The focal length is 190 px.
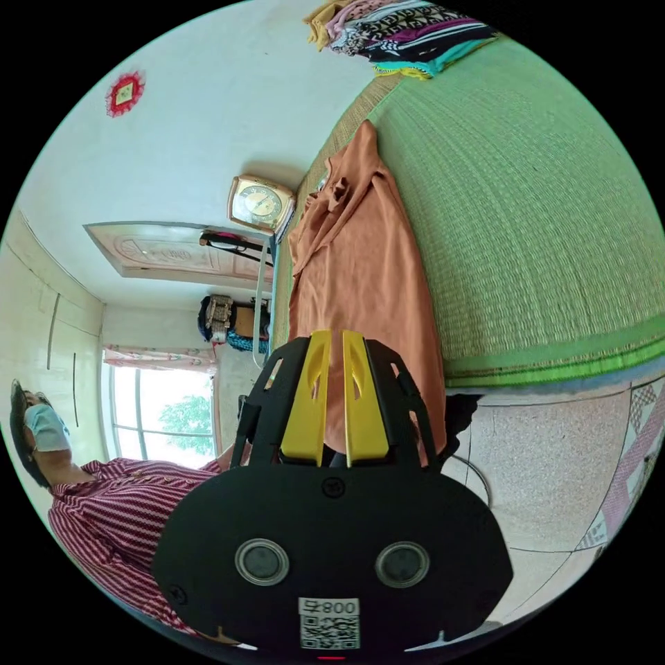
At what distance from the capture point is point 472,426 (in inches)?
21.16

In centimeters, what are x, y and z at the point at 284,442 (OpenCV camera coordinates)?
(-1.7, 3.7, 6.2)

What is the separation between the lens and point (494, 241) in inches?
5.06

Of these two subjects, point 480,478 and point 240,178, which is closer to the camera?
point 480,478

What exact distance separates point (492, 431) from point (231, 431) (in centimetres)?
313.4

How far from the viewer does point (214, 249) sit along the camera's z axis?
1305mm

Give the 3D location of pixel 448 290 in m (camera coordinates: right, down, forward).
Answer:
(0.121, -0.051, 0.177)

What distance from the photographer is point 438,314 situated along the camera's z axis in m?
0.187

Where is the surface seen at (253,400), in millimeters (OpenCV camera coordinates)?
(-33, 25, 75)

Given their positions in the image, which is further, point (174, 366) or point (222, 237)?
point (174, 366)

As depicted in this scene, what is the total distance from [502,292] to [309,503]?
7.62 inches

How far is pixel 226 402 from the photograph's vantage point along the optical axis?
100.85 inches

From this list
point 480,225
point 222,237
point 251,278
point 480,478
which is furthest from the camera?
point 251,278

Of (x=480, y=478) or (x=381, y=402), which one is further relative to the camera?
(x=480, y=478)

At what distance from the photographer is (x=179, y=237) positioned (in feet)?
3.446

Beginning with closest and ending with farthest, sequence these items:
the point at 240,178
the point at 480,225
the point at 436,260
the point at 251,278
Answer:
1. the point at 480,225
2. the point at 436,260
3. the point at 240,178
4. the point at 251,278

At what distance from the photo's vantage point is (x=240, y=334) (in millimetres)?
2183

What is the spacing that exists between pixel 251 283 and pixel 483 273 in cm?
218.2

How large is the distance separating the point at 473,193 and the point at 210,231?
1463mm

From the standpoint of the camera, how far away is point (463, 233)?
6.24 inches

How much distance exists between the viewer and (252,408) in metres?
0.072

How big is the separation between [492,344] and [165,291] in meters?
2.806

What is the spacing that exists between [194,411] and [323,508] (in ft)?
11.030
